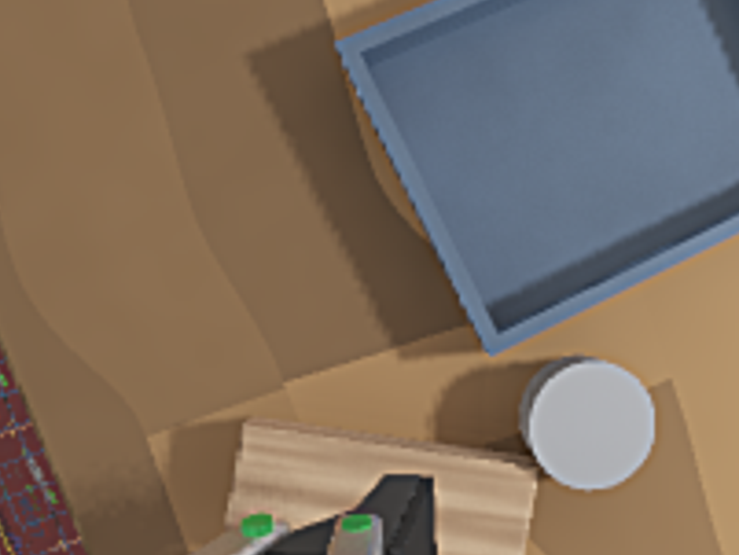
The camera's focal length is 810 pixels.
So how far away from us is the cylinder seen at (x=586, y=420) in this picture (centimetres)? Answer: Approximately 21.2 cm
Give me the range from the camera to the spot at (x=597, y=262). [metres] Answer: Approximately 0.231 m
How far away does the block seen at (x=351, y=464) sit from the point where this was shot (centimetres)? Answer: Approximately 22.1 cm
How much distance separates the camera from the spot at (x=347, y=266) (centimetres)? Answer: Approximately 23.9 cm
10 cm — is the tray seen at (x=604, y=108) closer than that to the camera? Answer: No
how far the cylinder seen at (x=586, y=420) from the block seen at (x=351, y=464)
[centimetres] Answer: Approximately 6.4 cm
